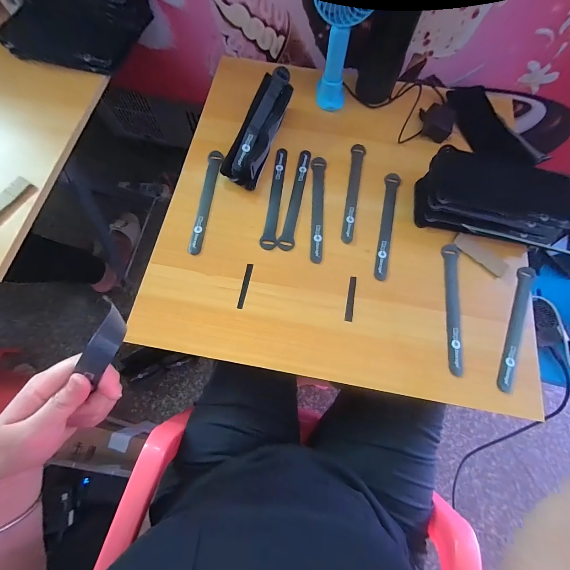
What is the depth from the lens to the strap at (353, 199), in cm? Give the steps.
Opposite edges: (359, 144), (348, 244)
Actual size across the view ≈ 17.5 cm
Apparent size = √((359 - 348)² + (244 - 144)²) = 101 px
Focal length ≈ 270 px
Depth = focal length × actual size / apparent size = 270 × 17.5 / 101 = 46.8 cm
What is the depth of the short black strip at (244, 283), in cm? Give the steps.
Opposite edges: (250, 263), (239, 309)
Actual size across the view ≈ 7.1 cm
Apparent size = √((250 - 239)² + (309 - 263)²) = 47 px
Depth = focal length × actual size / apparent size = 270 × 7.1 / 47 = 40.8 cm
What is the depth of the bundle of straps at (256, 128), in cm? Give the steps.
Opposite edges: (283, 66), (235, 183)
Actual size across the view ≈ 22.0 cm
Apparent size = √((283 - 235)² + (183 - 66)²) = 126 px
Depth = focal length × actual size / apparent size = 270 × 22.0 / 126 = 47.1 cm
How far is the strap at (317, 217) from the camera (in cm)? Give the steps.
Opposite edges: (319, 157), (317, 264)
Actual size across the view ≈ 18.0 cm
Apparent size = √((319 - 317)² + (264 - 157)²) = 107 px
Depth = focal length × actual size / apparent size = 270 × 18.0 / 107 = 45.4 cm
